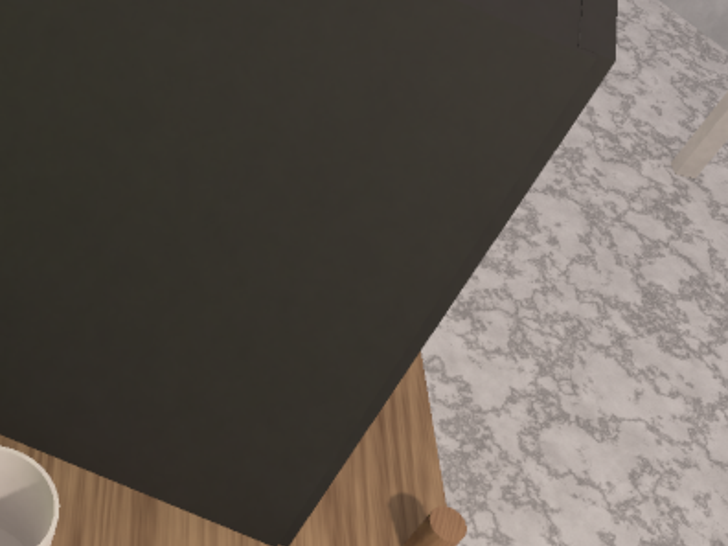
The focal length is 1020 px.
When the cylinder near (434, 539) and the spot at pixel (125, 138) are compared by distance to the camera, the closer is the spot at pixel (125, 138).
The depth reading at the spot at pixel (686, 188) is 2.55 m.
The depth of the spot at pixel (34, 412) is 0.70 m.
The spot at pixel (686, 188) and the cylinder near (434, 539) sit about 1.96 m from each other.
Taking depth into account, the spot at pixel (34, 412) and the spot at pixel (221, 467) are 0.14 m apart.
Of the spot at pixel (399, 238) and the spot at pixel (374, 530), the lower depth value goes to the spot at pixel (399, 238).
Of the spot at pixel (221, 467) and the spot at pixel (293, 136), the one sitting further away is the spot at pixel (221, 467).
